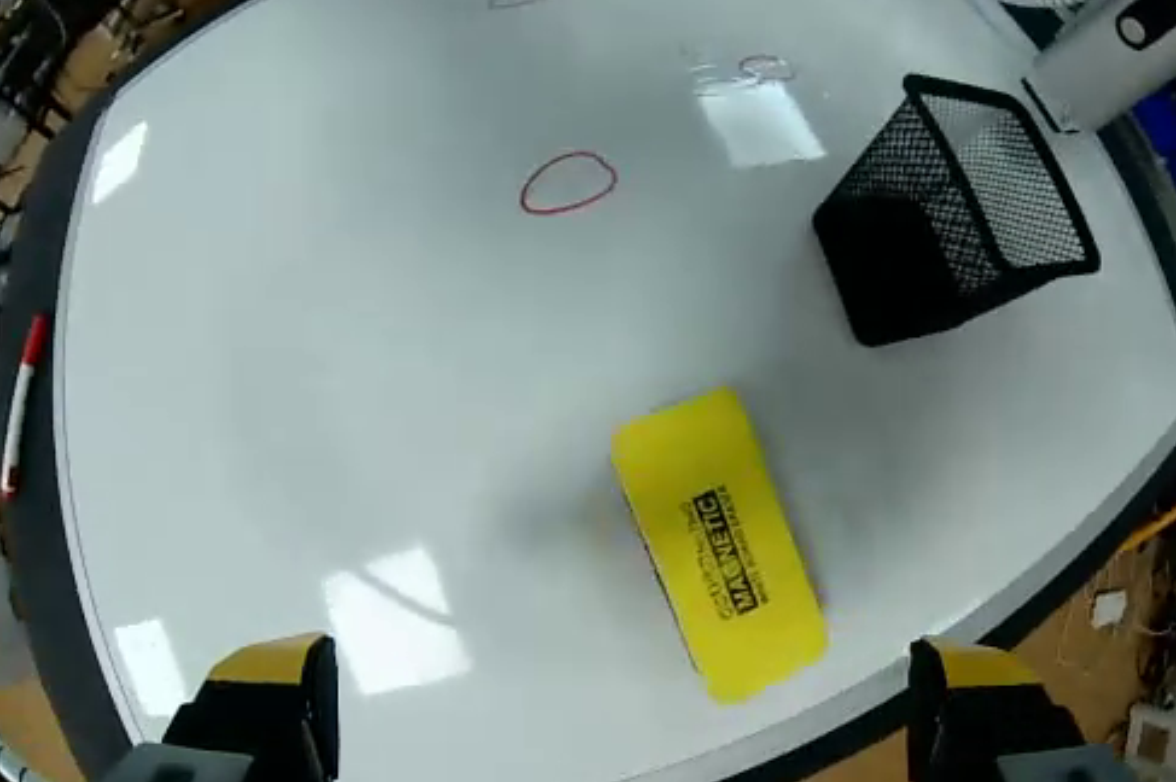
Measured across, the yellow eraser comes to 1.9 inches.
From where the picture was taken, the red circle at <571, 155> is about 8.4 inches away.
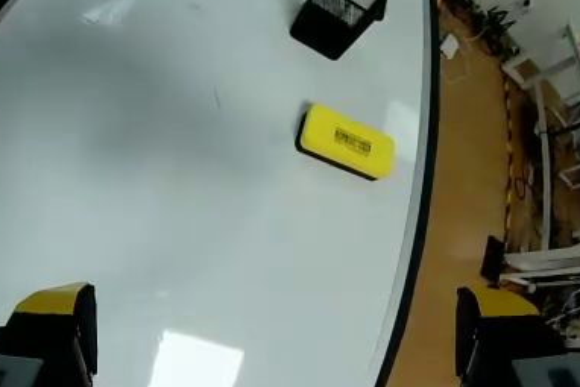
From where the picture was taken, the yellow eraser at <334, 138> is about 13.0 inches away.
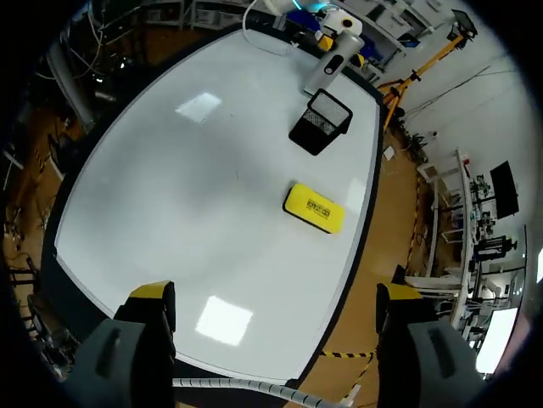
From where the picture was taken, the yellow eraser at <308, 206> is about 11.6 inches away.
